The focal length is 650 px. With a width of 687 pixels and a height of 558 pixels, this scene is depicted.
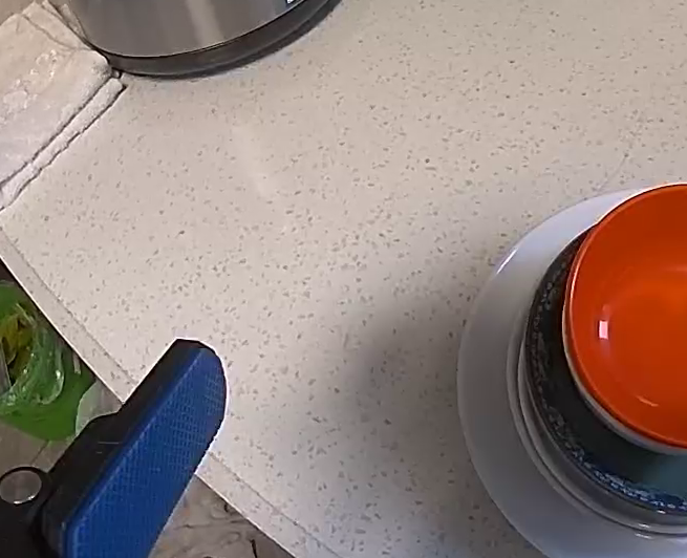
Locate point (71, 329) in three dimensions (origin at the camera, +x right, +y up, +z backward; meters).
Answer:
(-0.188, -0.040, -0.416)

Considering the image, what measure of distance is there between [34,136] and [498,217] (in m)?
0.391

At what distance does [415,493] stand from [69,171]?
361 mm

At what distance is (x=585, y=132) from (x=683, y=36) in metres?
0.155

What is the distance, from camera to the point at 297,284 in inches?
15.89

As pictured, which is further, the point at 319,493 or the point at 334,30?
the point at 334,30

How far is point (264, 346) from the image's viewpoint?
385 millimetres

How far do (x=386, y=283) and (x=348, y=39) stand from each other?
23.7cm

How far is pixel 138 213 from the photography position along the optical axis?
0.454m

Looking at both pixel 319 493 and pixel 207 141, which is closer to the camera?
pixel 319 493

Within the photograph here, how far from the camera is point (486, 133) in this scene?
438mm

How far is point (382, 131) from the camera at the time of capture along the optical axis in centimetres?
45.5

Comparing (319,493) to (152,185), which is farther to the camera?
(152,185)

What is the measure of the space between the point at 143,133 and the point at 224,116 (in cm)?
7.1

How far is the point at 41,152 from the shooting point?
19.65 inches

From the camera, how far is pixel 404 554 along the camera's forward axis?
1.019 ft

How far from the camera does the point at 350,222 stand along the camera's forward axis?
1.375ft

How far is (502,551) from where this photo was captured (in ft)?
0.990

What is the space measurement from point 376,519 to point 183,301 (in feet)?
0.603

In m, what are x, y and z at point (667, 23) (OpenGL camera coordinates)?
(0.274, 0.217, -0.468)

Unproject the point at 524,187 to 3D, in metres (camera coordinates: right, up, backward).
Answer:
(0.120, 0.060, -0.410)
